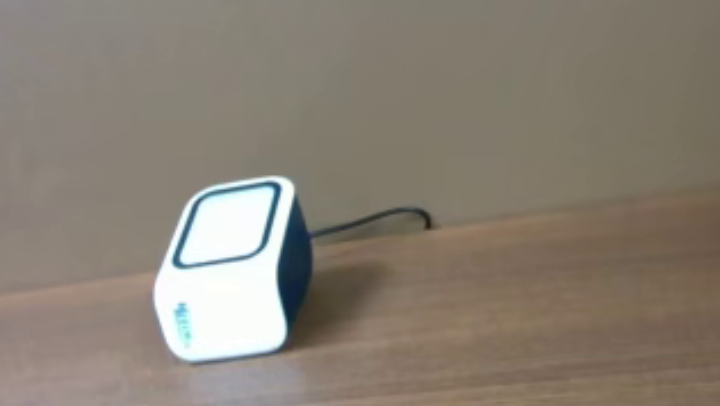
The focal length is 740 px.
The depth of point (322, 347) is 50.8 cm.
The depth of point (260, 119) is 63.9 cm.
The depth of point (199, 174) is 67.5 cm.
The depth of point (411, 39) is 58.2 cm.
